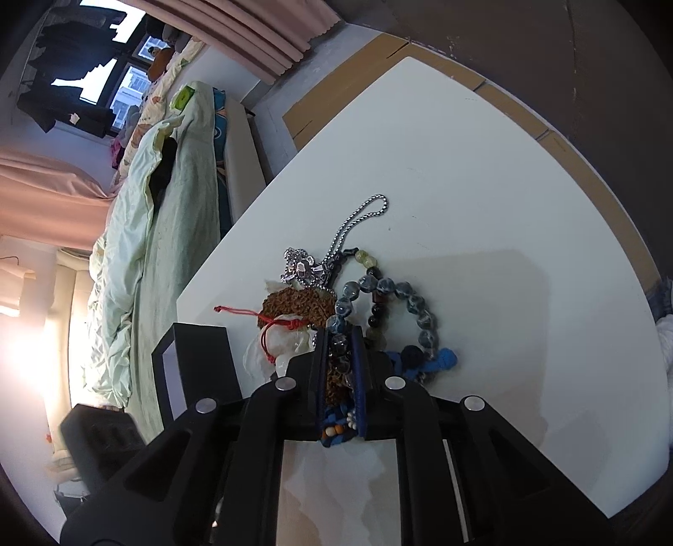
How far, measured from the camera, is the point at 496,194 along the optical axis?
0.385ft

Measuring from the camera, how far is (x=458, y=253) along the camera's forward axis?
0.13 metres

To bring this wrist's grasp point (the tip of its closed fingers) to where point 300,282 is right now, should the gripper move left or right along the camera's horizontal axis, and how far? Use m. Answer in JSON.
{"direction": "left", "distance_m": 0.028}

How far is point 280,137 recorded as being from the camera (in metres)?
1.11

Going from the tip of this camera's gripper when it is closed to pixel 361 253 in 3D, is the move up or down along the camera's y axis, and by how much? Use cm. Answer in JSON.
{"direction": "up", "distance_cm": 4.6}

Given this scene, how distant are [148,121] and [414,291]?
1.89m

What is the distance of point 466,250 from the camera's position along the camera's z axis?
0.410ft

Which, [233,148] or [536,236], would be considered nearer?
[536,236]

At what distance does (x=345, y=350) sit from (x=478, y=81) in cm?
87.5

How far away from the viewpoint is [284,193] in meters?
0.23

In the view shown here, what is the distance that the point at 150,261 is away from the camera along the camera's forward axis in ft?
1.82

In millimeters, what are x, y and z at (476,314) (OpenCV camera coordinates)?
(71, 23, 116)

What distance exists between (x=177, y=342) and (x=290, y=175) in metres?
0.19

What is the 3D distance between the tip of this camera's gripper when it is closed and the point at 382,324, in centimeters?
3.2

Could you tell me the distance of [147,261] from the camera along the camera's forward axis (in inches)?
22.51

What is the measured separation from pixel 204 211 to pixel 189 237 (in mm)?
107

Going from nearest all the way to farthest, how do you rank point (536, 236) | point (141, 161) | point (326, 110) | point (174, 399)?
1. point (536, 236)
2. point (174, 399)
3. point (141, 161)
4. point (326, 110)

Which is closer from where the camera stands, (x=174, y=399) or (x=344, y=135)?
(x=344, y=135)

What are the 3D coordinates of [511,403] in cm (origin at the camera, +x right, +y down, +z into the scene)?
(8.6, 6.7, 9.4)

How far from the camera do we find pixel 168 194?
59.3cm

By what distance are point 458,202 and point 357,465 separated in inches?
6.99

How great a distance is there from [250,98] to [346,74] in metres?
0.77

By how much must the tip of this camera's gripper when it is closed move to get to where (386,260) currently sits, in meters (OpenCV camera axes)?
(0.029, -0.041, 0.025)

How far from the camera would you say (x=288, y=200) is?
22.3cm

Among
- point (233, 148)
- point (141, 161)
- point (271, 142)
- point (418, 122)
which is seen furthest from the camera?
point (271, 142)

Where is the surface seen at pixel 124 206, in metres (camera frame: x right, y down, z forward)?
(-1.032, -0.300, 0.909)

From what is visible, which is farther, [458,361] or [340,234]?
[340,234]
